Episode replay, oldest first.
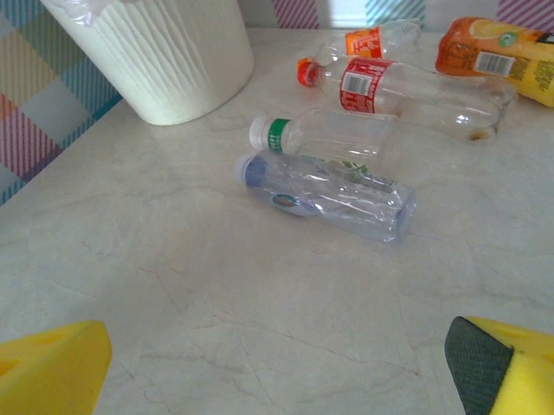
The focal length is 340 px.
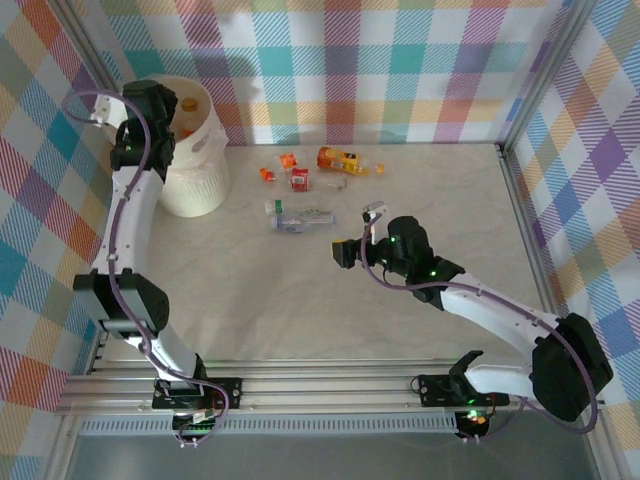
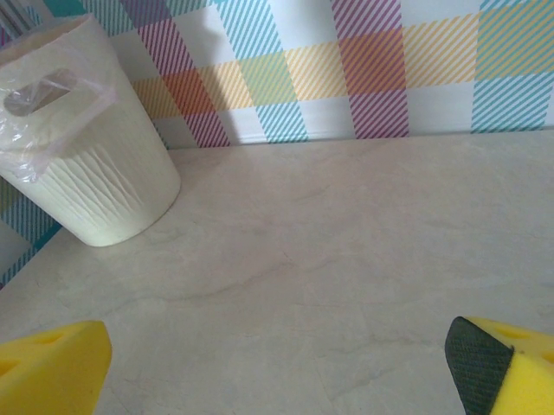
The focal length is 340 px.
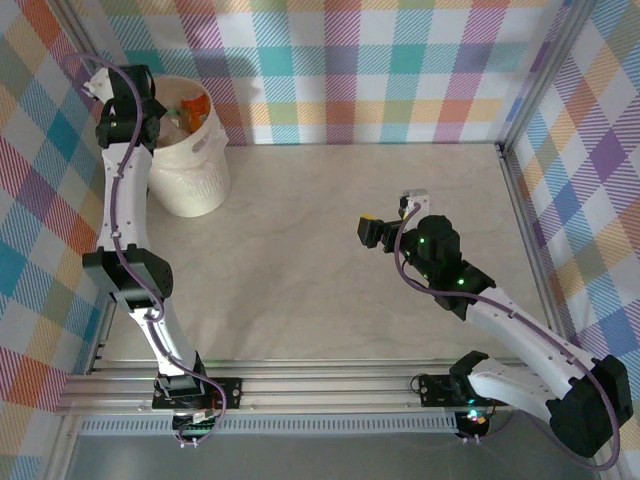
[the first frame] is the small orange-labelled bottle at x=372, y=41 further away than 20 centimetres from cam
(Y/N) Y.
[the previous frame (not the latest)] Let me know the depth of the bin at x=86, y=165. About 48.5 centimetres.
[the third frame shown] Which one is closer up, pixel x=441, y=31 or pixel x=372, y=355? I'd say pixel x=372, y=355.
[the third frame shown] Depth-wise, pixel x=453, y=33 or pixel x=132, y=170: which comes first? That would be pixel x=453, y=33.
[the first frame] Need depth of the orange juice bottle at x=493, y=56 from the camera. Roughly 33.4 centimetres.
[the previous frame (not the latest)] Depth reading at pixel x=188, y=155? It's about 73.8 centimetres away.
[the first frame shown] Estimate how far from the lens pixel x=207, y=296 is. It's about 32.5 centimetres away.
